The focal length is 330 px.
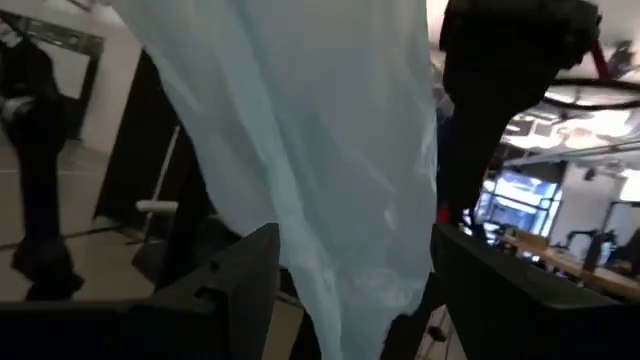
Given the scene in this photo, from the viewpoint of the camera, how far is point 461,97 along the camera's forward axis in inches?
8.99

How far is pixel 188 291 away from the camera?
63 mm

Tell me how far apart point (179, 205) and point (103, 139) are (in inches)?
147.89

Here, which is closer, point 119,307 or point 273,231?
point 119,307

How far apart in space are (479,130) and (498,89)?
4.0 cm

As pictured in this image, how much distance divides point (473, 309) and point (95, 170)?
423.8 cm

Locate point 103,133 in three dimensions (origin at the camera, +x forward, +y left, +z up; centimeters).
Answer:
(349.6, 238.8, 52.3)

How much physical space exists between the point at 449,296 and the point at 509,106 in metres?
0.18

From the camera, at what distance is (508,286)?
66 mm

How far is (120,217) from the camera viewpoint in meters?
2.79

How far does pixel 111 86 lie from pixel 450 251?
13.542ft

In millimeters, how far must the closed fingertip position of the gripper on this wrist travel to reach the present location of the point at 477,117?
177

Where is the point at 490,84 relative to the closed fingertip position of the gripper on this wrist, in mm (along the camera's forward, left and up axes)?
(103, -100, 83)

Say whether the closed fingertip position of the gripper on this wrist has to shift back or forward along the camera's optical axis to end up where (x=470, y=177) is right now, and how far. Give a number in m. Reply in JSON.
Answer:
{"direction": "forward", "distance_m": 0.185}

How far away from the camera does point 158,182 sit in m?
2.74

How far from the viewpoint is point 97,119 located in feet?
11.38

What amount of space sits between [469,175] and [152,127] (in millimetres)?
2913

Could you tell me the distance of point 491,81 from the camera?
210 mm

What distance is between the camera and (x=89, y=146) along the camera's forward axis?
3539 millimetres

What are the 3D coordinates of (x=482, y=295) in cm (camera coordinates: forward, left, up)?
(7.5, -3.7, -2.7)

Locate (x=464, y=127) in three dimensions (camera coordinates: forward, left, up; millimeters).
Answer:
(250, -110, 42)

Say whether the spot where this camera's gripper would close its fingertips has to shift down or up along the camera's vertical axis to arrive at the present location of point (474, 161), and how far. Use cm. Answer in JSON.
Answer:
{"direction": "up", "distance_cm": 3.6}

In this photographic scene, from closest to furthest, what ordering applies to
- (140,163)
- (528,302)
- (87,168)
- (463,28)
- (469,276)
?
(528,302) → (469,276) → (463,28) → (140,163) → (87,168)

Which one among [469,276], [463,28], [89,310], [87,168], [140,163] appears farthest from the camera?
[87,168]

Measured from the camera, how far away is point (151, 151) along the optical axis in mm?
2730

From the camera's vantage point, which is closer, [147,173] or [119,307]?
[119,307]

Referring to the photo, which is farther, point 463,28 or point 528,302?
point 463,28
